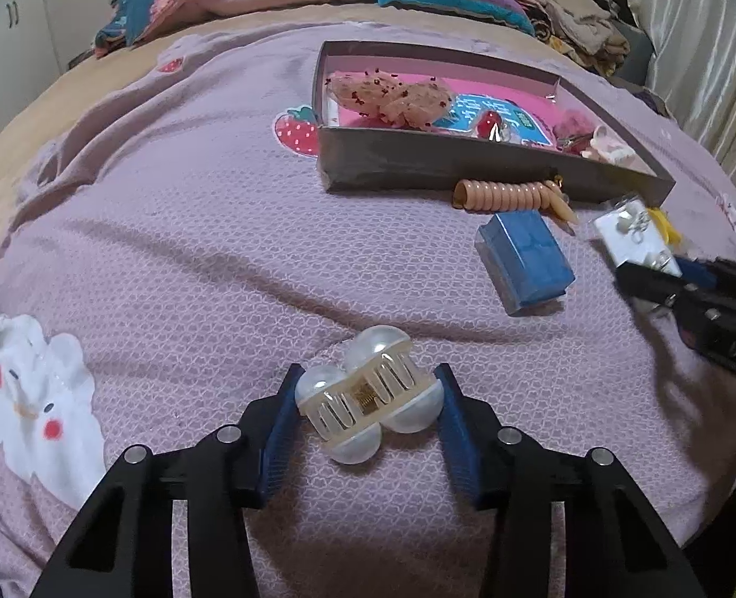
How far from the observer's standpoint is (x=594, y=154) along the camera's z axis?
0.663 ft

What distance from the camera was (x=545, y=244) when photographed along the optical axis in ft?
0.43

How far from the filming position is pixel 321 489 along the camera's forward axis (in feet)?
0.31

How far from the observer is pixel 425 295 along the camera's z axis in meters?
0.14

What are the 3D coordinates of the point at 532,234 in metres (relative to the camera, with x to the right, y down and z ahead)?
(0.074, -0.029, 0.133)

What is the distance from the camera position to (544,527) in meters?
0.04

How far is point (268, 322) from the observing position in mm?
125

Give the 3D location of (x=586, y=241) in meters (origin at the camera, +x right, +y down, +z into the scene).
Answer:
(0.134, -0.035, 0.165)

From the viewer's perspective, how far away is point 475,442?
75mm

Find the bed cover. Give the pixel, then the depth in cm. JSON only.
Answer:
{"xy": [156, 222], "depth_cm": 15.0}

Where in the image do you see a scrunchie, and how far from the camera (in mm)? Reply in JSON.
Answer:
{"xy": [388, 97], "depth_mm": 191}

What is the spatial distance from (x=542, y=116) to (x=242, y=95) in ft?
0.98

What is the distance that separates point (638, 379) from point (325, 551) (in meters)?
0.16

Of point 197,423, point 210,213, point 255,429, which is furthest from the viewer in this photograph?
point 210,213

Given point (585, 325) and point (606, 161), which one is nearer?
point (585, 325)

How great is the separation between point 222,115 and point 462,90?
23.7cm

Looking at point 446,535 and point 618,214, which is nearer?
point 446,535

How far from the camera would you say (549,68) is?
0.43 meters

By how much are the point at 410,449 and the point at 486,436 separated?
0.03m
